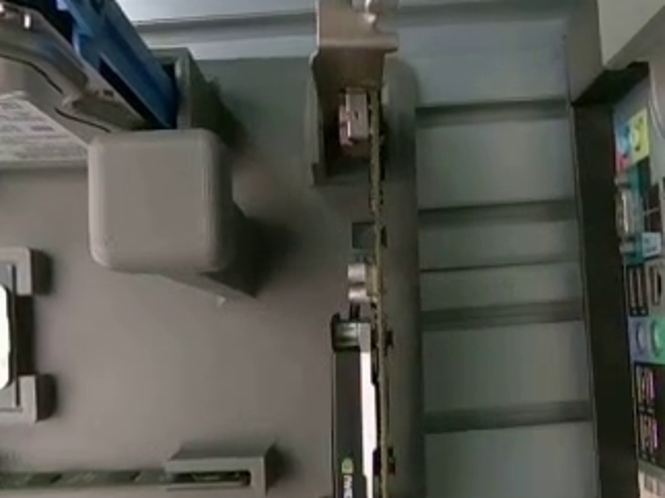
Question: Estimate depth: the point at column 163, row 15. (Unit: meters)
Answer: About 0.331 meters from the camera.

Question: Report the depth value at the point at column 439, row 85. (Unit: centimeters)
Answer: The camera is 32.4 centimeters from the point at column 439, row 85.

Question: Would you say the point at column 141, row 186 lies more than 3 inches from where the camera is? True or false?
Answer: True

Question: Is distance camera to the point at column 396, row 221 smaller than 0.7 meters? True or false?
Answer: True

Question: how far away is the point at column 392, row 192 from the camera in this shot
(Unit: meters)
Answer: Close to 0.315 meters.

